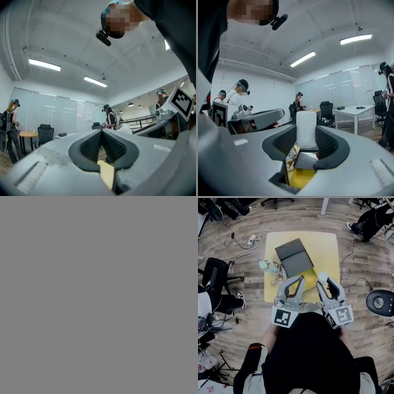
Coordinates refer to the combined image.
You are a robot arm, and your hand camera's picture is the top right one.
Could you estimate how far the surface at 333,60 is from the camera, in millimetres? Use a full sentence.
Seen from the camera, the surface at 333,60 lies at a depth of 2056 millimetres.

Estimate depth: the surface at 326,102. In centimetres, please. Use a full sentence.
From where the picture was taken, the surface at 326,102 is about 184.7 centimetres away.

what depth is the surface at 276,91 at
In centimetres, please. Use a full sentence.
Seen from the camera, the surface at 276,91 lies at a depth of 305.3 centimetres.

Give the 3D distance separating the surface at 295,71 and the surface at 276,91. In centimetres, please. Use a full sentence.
The Euclidean distance from the surface at 295,71 to the surface at 276,91 measures 184.8 centimetres.

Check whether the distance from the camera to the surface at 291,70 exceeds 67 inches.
Yes

